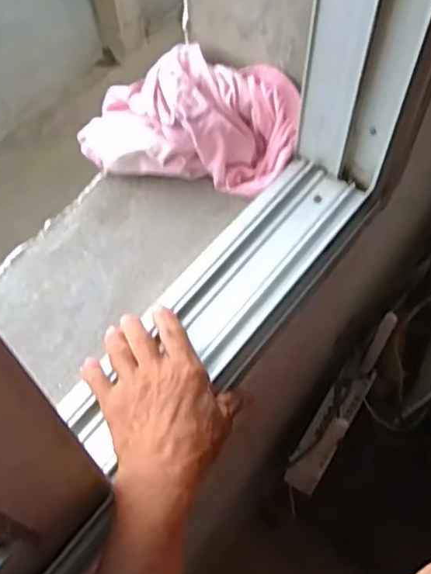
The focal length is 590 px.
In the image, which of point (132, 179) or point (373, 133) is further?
point (132, 179)

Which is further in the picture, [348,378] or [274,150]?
[348,378]

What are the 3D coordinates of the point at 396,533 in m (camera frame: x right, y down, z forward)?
(0.326, 0.444, 1.017)

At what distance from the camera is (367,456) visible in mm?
1018

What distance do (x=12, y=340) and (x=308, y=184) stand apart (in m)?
0.31

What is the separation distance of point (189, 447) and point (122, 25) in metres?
2.33

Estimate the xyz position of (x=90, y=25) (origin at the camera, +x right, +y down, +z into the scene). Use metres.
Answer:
(-0.467, -0.974, 2.357)

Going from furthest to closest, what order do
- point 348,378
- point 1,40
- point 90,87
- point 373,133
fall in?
point 90,87 > point 1,40 > point 348,378 > point 373,133

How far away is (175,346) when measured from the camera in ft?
1.48

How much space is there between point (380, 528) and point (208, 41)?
0.85 meters

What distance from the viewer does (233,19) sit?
23.29 inches

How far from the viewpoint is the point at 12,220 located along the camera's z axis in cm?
212.8

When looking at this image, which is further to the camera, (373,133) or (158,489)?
(373,133)

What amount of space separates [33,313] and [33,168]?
1.70 meters

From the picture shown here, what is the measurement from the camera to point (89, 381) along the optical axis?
0.46 metres

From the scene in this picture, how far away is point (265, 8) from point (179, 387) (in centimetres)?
35.5

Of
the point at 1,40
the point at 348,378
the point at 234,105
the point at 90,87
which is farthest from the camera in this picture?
the point at 90,87

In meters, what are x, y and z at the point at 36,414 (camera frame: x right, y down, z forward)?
(-0.079, 0.057, 0.260)

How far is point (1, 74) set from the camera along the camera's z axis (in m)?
2.13

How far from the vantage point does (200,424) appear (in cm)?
40.6

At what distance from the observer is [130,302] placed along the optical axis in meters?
0.56

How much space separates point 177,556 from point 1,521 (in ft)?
0.38

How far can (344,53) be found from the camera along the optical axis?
47.4 cm
